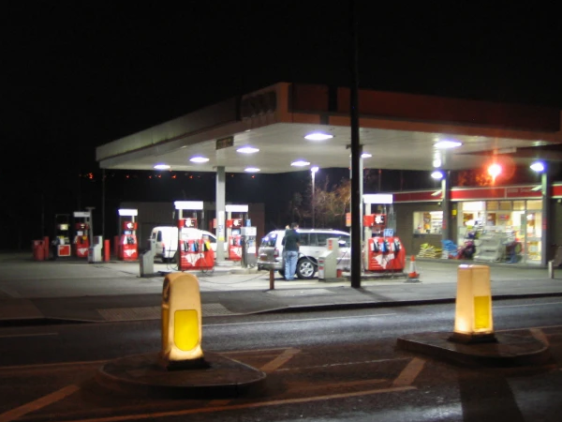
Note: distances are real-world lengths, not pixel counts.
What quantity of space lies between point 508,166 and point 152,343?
24548mm

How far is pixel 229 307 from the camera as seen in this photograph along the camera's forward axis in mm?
16274

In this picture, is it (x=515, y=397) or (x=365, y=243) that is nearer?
(x=515, y=397)

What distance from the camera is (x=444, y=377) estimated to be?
8.79 meters

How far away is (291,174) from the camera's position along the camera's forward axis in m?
63.1

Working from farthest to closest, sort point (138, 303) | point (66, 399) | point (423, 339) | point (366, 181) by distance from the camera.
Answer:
1. point (366, 181)
2. point (138, 303)
3. point (423, 339)
4. point (66, 399)

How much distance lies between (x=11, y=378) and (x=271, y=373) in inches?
122

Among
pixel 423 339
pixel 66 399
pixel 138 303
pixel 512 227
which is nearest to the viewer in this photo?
pixel 66 399

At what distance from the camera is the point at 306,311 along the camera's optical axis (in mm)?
16019

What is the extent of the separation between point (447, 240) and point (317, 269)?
12.5m

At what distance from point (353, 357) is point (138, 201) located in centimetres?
4734

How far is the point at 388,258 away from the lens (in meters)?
23.8

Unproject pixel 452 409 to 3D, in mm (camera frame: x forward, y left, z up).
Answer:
(7356, -1738, -2003)

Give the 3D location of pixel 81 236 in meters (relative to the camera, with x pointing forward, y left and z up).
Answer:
(37.97, 10.38, -1.34)

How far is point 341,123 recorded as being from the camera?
64.6 feet

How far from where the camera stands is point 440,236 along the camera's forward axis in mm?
36778

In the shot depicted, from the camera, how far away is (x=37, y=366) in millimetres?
9451

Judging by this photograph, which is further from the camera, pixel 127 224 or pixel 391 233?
pixel 127 224

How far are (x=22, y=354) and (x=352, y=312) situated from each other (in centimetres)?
751

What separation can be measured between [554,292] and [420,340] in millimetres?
10560

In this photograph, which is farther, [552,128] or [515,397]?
[552,128]

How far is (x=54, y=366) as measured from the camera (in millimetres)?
9459

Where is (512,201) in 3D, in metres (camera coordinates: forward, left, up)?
(32.46, -10.29, 0.44)
